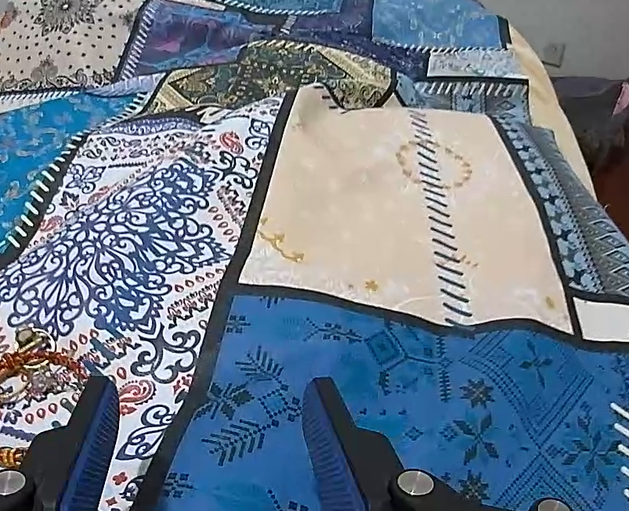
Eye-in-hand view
Which one is more in the foreground, the spot at 431,260 or the spot at 463,192? Answer in a sentence.
Out of the spot at 431,260 and the spot at 463,192, closest to the camera is the spot at 431,260.
For this image, determine the depth of the spot at 576,71. Round it. Use a full sentence.
The camera's distance to the spot at 576,71 comes out to 150 cm.
Nearer to camera: the spot at 360,457, or the spot at 327,156? Answer in a sentence.
Between the spot at 360,457 and the spot at 327,156, the one that comes first in depth is the spot at 360,457.
Does the camera see the spot at 482,146 at a greater distance than the spot at 440,84? (Y/N)
N
Based on this photo, what's the distance between the spot at 327,156 and the spot at 482,146? Round it. Answer in a sentence.
The distance of the spot at 327,156 from the spot at 482,146 is about 13 cm.
I need the actual distance from the spot at 463,192 to the spot at 431,260, not the on-screen one. Round it. Answer in a sentence.
As the crow flies, the spot at 463,192 to the spot at 431,260 is 7 cm.
Measure how far the spot at 440,84 and the spot at 360,457 are from each other. Round it. Answer in a sentence.
The actual distance between the spot at 440,84 and the spot at 360,457 is close to 52 cm.
